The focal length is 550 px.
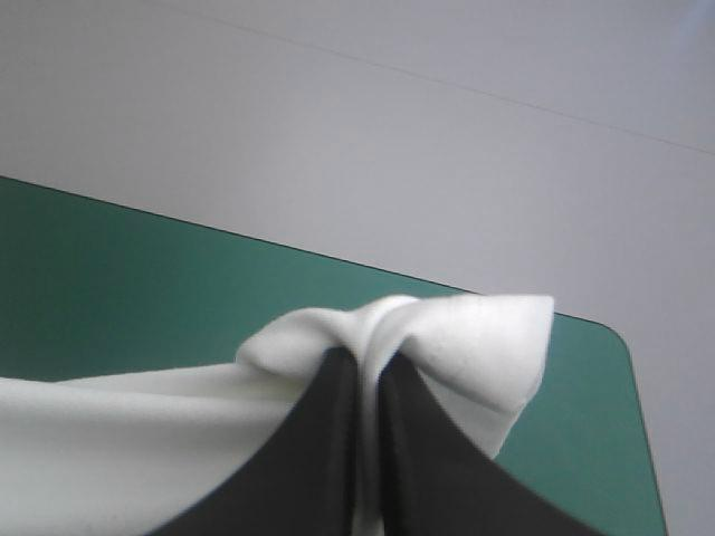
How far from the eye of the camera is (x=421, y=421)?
8.7 centimetres

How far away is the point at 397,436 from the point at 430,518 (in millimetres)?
22

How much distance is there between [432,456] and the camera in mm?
78

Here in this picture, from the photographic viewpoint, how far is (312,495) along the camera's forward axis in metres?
0.068

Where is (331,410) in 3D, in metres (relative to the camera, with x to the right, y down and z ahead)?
(-0.004, 0.028, 0.091)

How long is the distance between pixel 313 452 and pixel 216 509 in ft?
0.057

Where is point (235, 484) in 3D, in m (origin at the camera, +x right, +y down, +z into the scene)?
(-0.015, 0.031, 0.071)

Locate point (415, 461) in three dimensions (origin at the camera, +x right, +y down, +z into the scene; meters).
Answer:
(0.008, 0.030, 0.076)

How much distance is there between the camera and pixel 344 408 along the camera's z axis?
0.093m

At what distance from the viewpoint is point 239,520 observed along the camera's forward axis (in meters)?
0.062

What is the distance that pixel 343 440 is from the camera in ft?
0.275

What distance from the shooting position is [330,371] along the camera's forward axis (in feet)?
0.345

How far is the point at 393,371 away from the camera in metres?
0.105

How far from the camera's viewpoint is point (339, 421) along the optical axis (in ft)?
0.289
